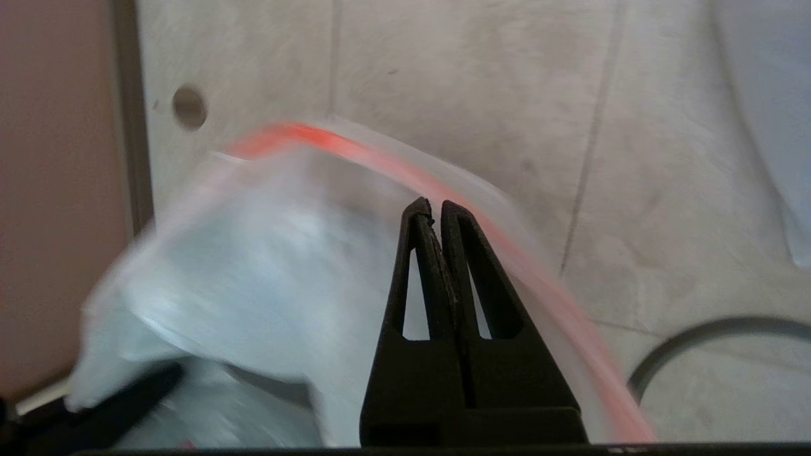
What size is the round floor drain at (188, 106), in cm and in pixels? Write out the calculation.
Physical span ~ 6.2 cm
Opposite edges: (181, 86), (196, 129)
Span in the image = sqrt((196 - 181)**2 + (129 - 86)**2) = 46 px
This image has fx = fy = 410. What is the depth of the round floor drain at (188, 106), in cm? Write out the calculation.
Depth = focal length * physical span / span in the image = 410 * 6.2 / 46 = 55.3 cm
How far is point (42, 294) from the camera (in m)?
0.531
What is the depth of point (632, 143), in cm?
41.9
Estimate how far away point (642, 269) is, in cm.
44.4
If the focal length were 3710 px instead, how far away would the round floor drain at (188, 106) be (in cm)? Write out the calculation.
Depth = focal length * physical span / span in the image = 3710 * 6.2 / 46 = 500.0 cm
